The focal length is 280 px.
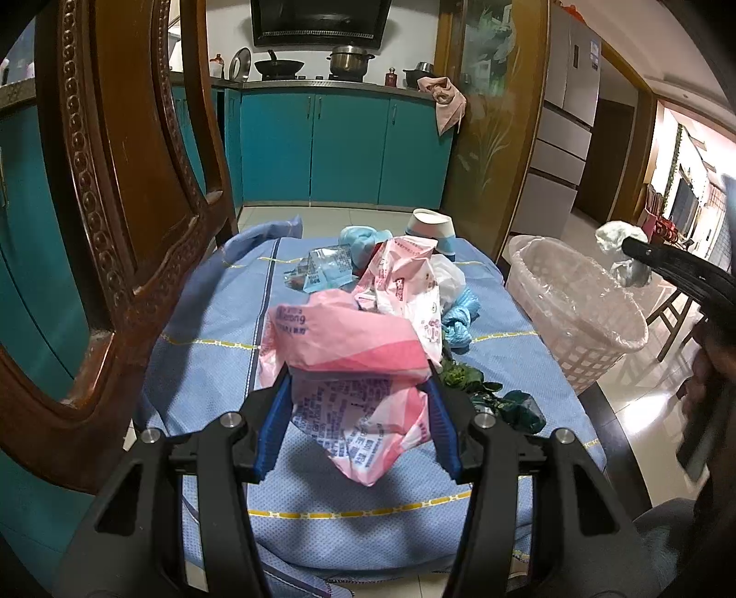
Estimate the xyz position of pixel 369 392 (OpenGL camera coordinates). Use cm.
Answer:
(0.5, -3.5, -9.9)

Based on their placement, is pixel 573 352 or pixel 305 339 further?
pixel 573 352

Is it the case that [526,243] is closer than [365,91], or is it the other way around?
[526,243]

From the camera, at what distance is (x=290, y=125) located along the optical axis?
1.35 m

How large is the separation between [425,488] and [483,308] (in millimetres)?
231

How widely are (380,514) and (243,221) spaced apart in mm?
1589

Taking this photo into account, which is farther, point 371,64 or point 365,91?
point 371,64

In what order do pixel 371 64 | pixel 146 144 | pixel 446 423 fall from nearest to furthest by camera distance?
pixel 446 423 < pixel 146 144 < pixel 371 64

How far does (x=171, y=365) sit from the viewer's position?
0.22 metres

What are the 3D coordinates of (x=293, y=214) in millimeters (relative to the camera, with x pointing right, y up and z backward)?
(-371, 482, -1582)

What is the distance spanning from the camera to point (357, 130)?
141.2 centimetres

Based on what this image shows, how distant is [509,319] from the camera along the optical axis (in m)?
0.31

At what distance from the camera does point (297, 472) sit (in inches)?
6.61

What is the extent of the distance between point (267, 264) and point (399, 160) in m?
1.45

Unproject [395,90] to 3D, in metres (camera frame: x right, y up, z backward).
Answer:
(0.218, 1.142, -1.258)

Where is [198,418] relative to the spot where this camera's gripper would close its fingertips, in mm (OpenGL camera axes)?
(-124, -62, -52)

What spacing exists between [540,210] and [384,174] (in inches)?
44.48

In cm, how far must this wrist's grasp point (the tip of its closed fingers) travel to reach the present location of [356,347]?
4.3

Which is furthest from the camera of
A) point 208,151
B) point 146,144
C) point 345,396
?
point 208,151

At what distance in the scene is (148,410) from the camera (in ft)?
0.50

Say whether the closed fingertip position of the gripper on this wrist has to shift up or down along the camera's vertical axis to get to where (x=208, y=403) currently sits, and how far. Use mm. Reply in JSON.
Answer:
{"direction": "down", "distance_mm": 54}

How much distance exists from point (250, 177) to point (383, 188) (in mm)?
823

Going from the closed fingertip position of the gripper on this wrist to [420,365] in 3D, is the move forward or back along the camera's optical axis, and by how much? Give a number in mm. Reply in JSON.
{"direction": "back", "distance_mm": 31}

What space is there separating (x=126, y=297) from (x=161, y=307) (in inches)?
1.67

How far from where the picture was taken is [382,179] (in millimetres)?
1614

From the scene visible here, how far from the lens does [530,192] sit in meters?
1.53

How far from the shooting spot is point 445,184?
1.68 meters
